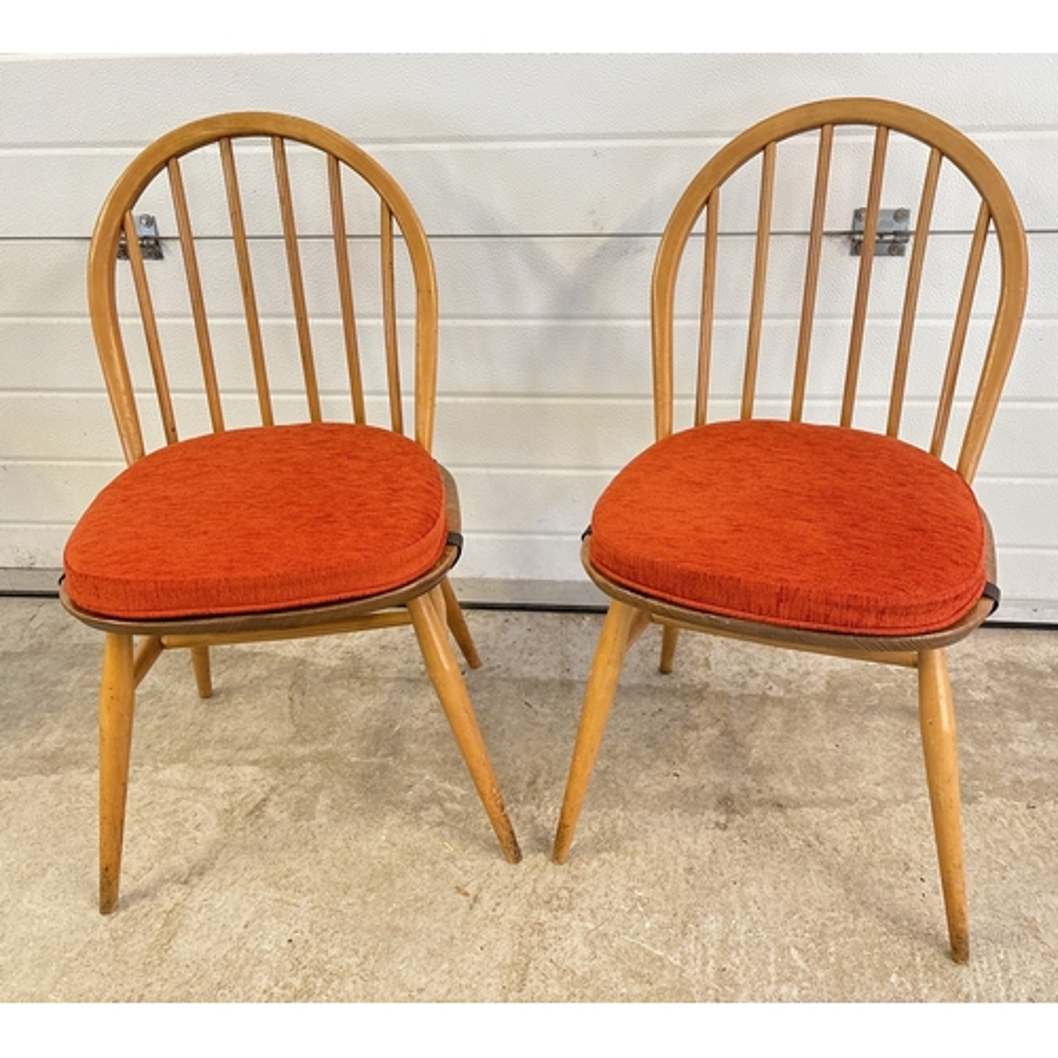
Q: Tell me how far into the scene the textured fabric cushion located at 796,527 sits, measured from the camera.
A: 4.4 feet.
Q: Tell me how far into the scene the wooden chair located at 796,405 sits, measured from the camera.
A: 5.2 feet.
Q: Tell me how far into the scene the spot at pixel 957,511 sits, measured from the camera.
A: 4.5 feet.
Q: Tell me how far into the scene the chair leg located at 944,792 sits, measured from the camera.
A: 4.5 feet.
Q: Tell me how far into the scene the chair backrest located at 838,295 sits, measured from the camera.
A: 5.5 feet.
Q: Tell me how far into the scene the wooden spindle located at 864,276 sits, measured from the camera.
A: 5.0 feet.
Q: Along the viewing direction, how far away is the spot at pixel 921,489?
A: 4.6 feet.
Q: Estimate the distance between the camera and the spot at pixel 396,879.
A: 5.0 feet.
